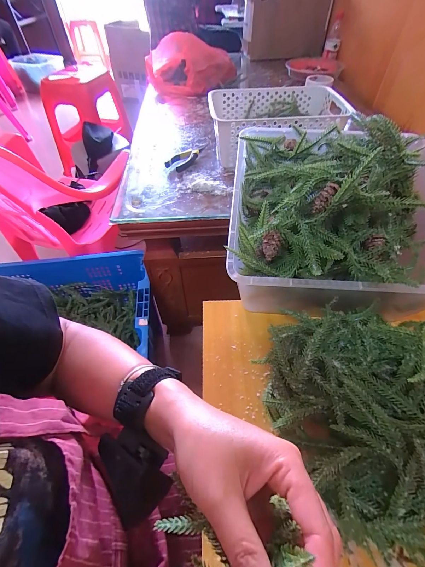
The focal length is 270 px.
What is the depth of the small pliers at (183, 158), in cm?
69.1
